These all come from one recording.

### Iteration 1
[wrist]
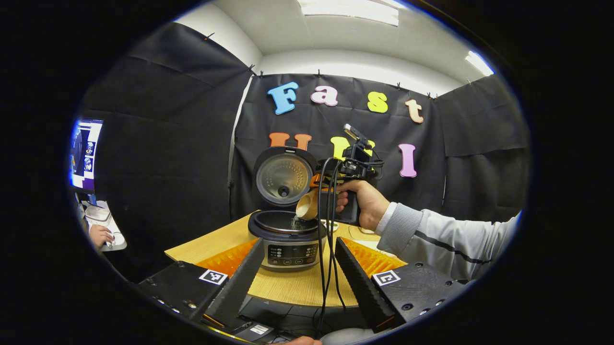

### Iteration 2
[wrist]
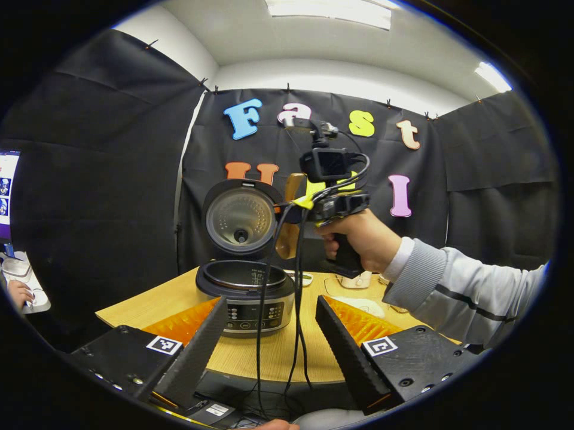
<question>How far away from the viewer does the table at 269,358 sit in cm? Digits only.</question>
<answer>27.0</answer>
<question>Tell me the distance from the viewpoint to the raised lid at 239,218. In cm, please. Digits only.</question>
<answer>50.4</answer>
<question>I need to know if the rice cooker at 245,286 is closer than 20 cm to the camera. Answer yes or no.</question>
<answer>no</answer>
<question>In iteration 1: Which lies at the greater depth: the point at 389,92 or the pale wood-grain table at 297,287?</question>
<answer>point at 389,92</answer>
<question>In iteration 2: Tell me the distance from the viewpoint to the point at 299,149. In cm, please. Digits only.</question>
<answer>107.7</answer>
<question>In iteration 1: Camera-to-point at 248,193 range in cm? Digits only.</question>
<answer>107.8</answer>
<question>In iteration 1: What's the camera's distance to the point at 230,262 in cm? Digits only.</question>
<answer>8.7</answer>
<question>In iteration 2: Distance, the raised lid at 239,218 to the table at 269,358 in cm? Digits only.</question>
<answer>39.7</answer>
